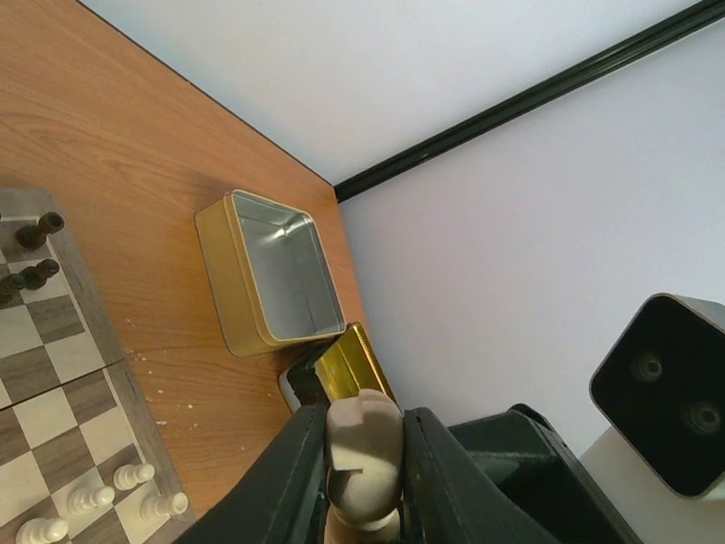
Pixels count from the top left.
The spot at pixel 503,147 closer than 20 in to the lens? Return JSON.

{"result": false}

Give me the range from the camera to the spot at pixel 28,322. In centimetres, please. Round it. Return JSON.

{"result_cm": 29}

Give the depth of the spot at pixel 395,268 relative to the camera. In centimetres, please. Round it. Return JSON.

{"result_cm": 90}

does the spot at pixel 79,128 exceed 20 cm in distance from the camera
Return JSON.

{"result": true}

